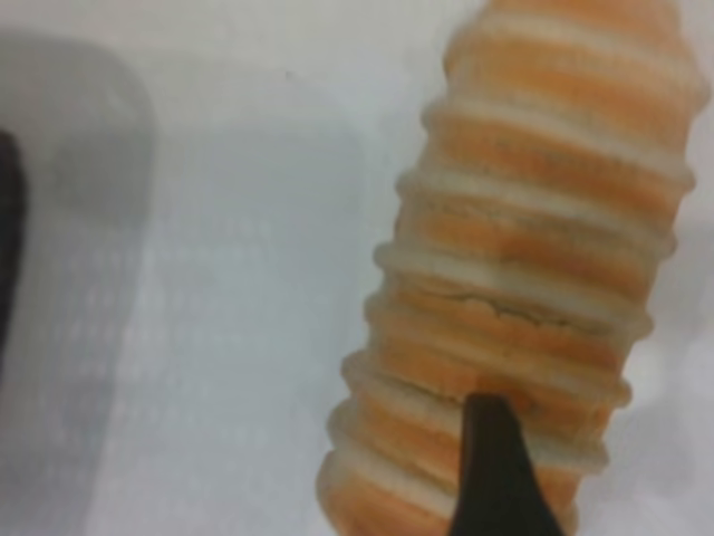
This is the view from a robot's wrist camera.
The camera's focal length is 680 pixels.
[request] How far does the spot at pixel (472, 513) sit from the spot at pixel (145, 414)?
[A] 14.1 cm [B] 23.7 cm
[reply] A
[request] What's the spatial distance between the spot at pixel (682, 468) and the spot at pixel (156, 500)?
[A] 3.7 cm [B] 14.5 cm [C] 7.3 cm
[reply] B
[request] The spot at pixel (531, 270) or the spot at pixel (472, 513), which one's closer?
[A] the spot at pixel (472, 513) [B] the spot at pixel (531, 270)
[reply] A
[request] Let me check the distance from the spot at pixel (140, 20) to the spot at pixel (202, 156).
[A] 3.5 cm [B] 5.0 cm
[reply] B
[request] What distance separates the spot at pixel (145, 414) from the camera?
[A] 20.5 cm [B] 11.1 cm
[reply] A
